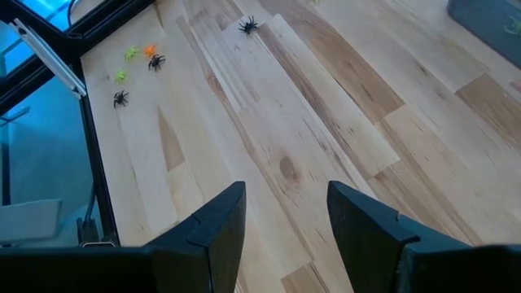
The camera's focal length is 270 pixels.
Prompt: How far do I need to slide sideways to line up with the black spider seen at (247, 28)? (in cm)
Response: It's 4.1 centimeters left.

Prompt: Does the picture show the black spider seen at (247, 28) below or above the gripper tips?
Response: In the picture, the black spider seen at (247, 28) is above the gripper tips.

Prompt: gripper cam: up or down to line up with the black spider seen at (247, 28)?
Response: Go up to aim at the black spider seen at (247, 28).

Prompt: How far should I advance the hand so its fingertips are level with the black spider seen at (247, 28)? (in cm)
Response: 35.9 centimeters along the approach axis.

